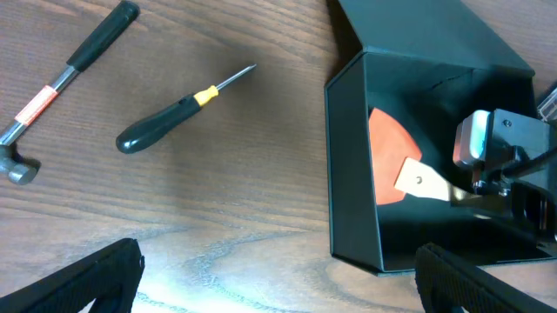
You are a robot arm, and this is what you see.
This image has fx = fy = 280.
[INFO] tool tip to the hammer at 20,172: 23.5cm
[INFO] the screwdriver at 150,129 approach depth from the jaw tips: 15.7cm
[INFO] the screwdriver at 150,129 left/right of gripper: Left
